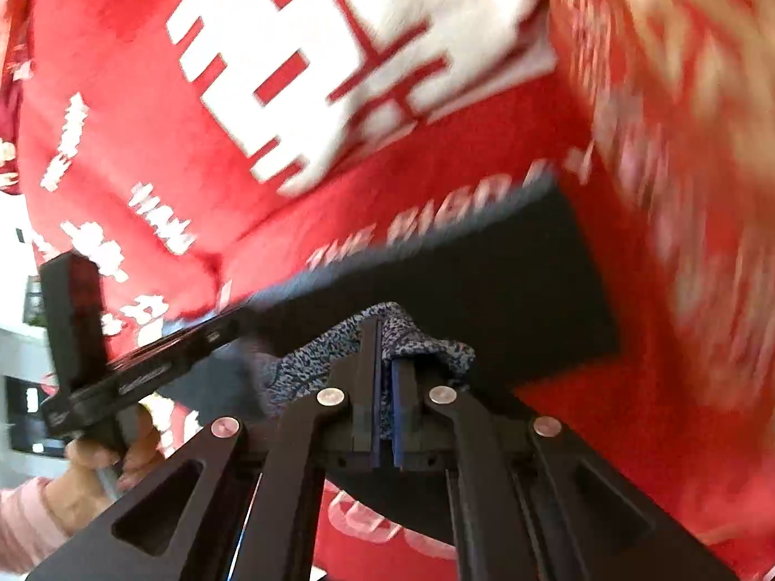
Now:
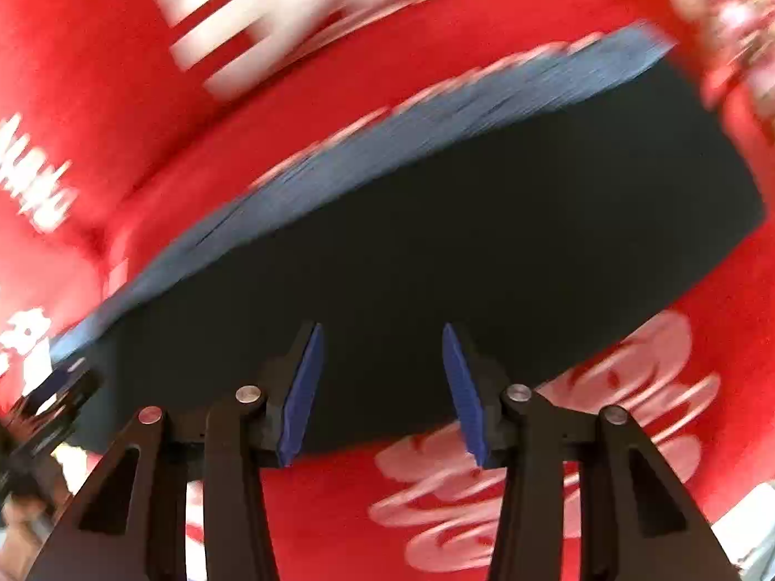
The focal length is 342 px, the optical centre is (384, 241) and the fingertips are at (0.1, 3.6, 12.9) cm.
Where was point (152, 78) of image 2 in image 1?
[242, 182]
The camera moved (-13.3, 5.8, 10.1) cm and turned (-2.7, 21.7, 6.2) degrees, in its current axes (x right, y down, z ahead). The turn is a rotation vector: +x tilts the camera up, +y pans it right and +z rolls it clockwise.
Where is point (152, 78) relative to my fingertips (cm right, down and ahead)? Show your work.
In image 1: (242, 182)
Lens distortion: too large to triangulate
Estimated depth ≈ 18.9 cm
Right of the camera ≈ -17.2 cm
Down from the camera ≈ -12.1 cm
From the fingertips = (right, down, depth) - fingertips = (-17.2, -12.1, 18.9) - (0.1, 3.6, 12.9) = (-17.3, -15.7, 6.0) cm
If I closed now, would that point be between the fingertips? no
